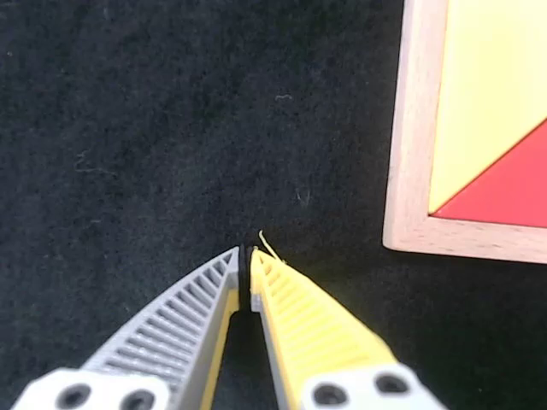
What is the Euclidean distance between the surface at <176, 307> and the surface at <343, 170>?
approx. 7.5 cm

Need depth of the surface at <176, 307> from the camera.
approx. 10.4 cm

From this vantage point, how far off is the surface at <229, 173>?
approx. 14.2 cm

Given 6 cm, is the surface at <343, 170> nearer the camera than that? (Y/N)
N

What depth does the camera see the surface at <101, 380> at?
approx. 7.3 cm

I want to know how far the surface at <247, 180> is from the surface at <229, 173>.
approx. 0.7 cm

